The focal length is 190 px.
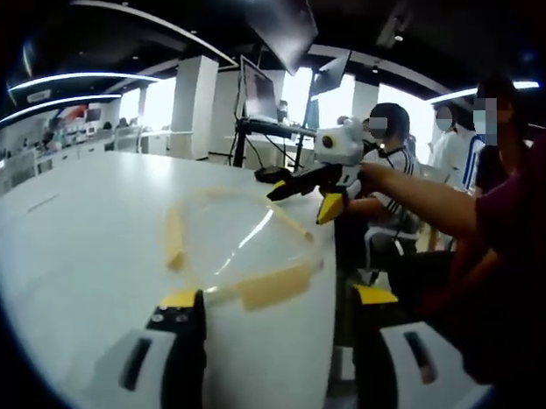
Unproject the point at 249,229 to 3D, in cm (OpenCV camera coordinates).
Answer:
(-3.2, 3.3, 24.4)

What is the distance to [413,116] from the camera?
3.16 meters

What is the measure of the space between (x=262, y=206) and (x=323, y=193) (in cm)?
11.3

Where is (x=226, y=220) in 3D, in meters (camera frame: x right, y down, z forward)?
(-0.066, 0.022, 0.258)

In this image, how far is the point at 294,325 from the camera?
117mm

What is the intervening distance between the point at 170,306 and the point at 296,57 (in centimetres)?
107.4

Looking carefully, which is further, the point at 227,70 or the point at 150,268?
the point at 227,70

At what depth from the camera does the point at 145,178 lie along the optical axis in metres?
0.38

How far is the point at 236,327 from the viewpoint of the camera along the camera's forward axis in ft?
0.36

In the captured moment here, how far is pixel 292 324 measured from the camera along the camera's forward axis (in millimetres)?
118

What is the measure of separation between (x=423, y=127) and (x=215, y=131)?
216.01 inches

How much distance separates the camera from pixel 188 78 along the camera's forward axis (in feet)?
10.37

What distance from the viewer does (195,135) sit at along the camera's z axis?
3.74m

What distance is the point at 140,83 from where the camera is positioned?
3.86 m

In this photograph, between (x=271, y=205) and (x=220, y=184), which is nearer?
(x=271, y=205)

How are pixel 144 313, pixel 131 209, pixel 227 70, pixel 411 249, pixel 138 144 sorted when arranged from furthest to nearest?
pixel 227 70, pixel 138 144, pixel 411 249, pixel 131 209, pixel 144 313

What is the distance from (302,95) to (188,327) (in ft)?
15.52

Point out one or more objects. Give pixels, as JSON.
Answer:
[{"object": "white table", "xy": [88, 250]}, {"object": "clear storage box", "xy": [237, 237]}]
